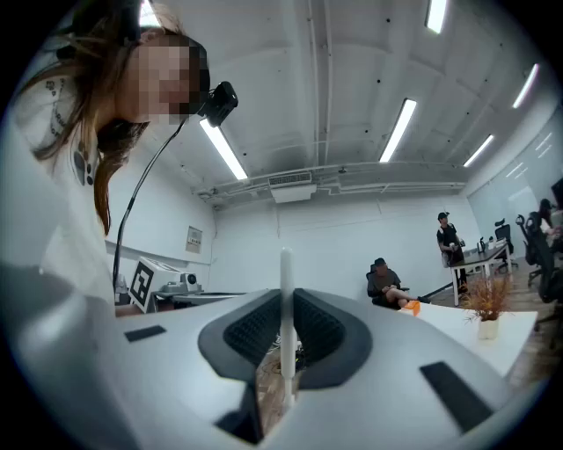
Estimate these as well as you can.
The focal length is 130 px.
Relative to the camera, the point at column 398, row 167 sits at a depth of 289.0 cm.
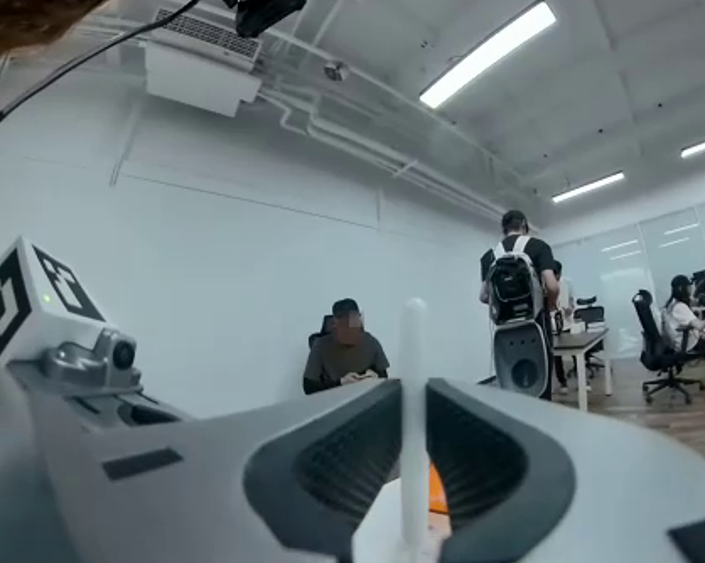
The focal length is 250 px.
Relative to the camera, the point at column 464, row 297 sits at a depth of 337.6 cm.
